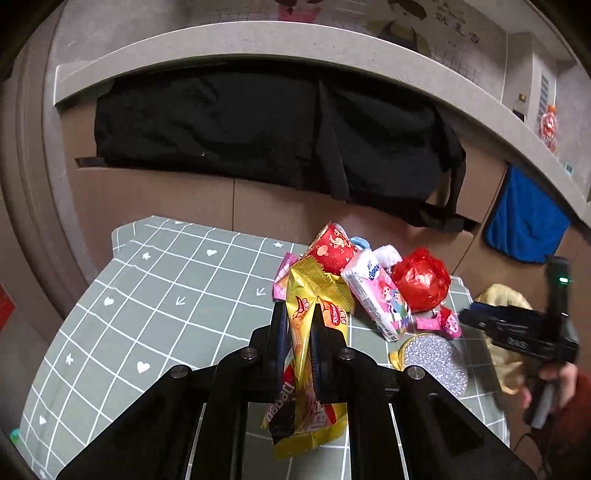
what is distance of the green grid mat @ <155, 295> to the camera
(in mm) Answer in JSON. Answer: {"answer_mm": 245}
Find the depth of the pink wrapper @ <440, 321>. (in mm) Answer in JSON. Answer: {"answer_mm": 265}
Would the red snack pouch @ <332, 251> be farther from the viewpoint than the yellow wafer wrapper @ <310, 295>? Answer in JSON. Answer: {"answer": true}
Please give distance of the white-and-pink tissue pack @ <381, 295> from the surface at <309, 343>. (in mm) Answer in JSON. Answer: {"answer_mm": 171}
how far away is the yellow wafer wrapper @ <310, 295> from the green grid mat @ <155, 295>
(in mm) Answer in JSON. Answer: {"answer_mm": 231}
